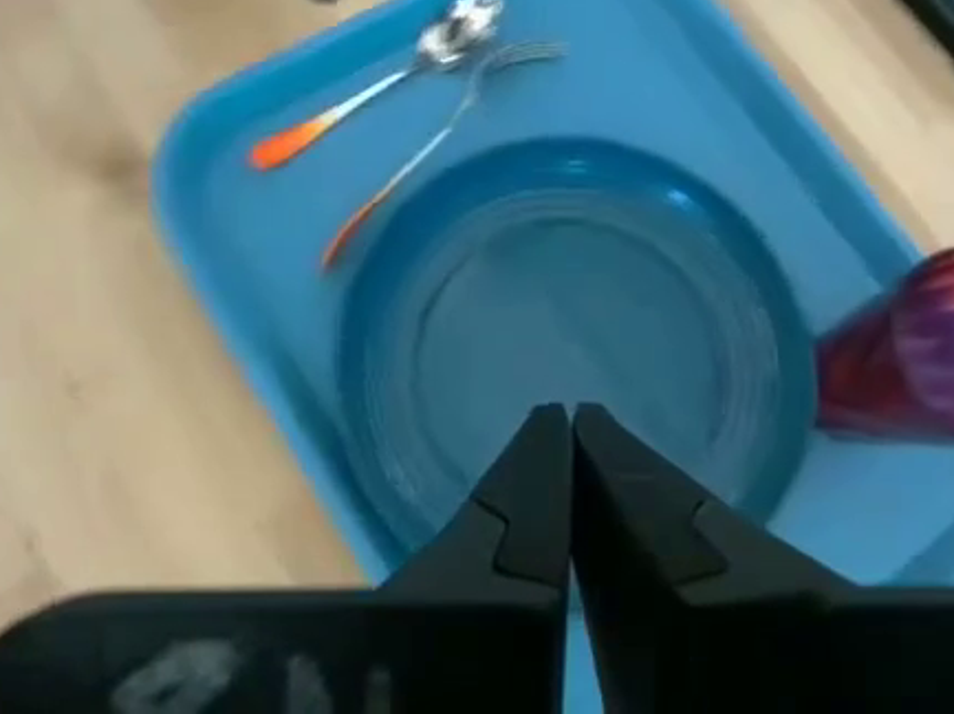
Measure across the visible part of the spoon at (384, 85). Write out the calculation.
Real size ~ 16.7 cm
Endpoints: (269, 169), (501, 0)
Apparent size = sqrt((501 - 269)**2 + (169 - 0)**2) = 287 px
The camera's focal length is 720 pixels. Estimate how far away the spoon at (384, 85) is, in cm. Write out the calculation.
Depth = focal length * real size / apparent size = 720 * 16.7 / 287 = 41.9 cm
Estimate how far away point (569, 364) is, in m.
0.384
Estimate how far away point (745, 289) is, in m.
0.390
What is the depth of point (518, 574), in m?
0.060
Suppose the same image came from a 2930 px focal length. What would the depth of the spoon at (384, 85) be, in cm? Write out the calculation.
Depth = focal length * real size / apparent size = 2930 * 16.7 / 287 = 170.5 cm
